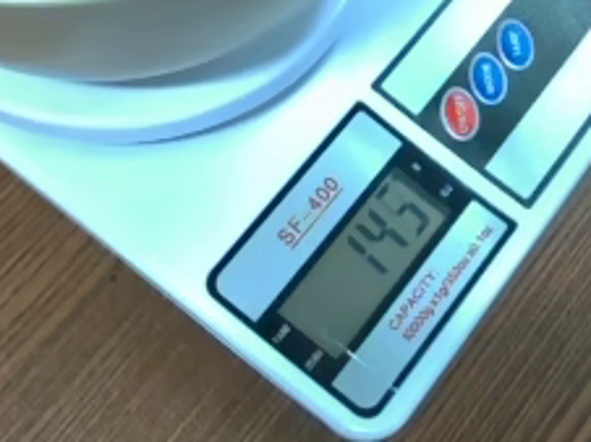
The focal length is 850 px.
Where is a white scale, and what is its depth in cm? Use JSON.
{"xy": [322, 179], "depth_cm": 23.0}
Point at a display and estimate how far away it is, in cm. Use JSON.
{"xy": [398, 218], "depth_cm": 23.0}
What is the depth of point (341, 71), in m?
0.24
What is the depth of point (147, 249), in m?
0.22
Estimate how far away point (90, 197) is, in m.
0.23
